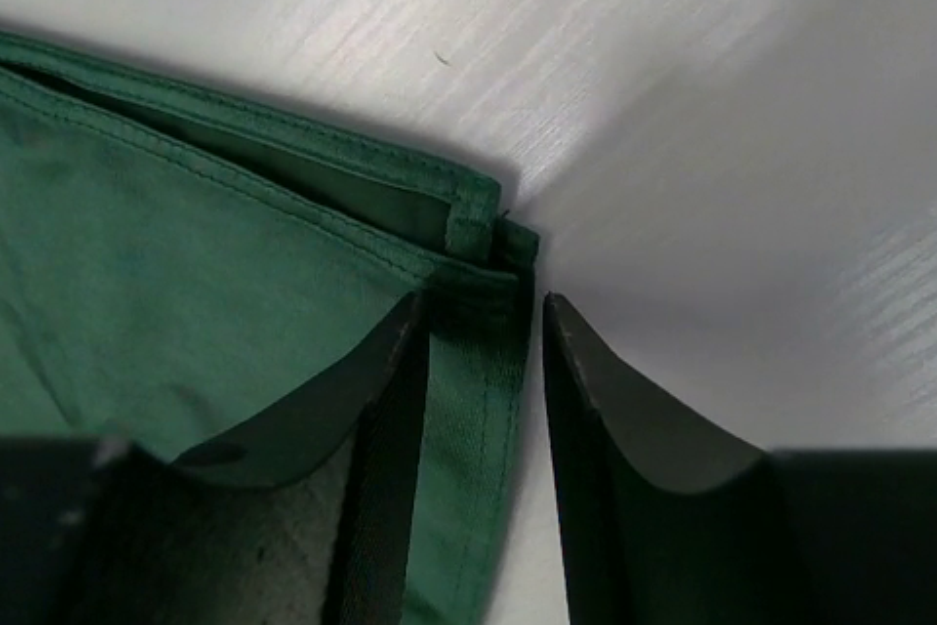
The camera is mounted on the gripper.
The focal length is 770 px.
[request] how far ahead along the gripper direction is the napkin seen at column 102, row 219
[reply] Approx. 0.035 m.
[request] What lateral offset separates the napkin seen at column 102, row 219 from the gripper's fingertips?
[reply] 0.092 m to the left.
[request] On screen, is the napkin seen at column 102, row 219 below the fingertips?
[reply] No.
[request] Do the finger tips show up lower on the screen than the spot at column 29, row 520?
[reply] No.
